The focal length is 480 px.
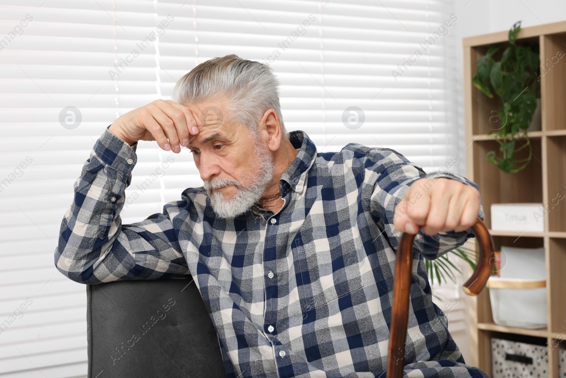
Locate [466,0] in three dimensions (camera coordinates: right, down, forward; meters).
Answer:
(0.95, -0.98, 2.48)

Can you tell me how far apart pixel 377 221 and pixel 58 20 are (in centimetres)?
137

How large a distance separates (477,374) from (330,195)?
53cm

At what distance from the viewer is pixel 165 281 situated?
1.21m

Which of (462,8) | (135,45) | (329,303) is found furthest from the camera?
(462,8)

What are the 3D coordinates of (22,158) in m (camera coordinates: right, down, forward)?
(-0.91, -0.10, 1.66)

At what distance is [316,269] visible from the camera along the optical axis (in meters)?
1.16

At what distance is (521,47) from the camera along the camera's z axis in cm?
204

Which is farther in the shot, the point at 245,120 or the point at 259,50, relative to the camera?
the point at 259,50

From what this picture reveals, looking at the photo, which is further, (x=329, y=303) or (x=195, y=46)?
(x=195, y=46)

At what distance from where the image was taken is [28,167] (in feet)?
5.49

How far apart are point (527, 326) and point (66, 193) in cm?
195

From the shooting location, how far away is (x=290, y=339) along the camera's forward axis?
1.12m

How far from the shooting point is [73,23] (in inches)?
68.9

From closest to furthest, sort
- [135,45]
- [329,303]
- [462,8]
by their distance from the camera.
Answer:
[329,303] → [135,45] → [462,8]

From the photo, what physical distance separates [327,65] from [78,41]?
105 cm

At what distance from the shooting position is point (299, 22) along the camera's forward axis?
7.03 feet

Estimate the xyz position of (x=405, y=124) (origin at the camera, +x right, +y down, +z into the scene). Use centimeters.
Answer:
(61, -32, 238)

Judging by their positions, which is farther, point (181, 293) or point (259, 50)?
point (259, 50)

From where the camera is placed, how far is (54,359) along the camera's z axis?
5.59 ft

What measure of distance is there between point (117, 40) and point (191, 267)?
41.4 inches

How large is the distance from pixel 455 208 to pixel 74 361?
1563mm

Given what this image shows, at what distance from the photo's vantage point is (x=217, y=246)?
1.27 m
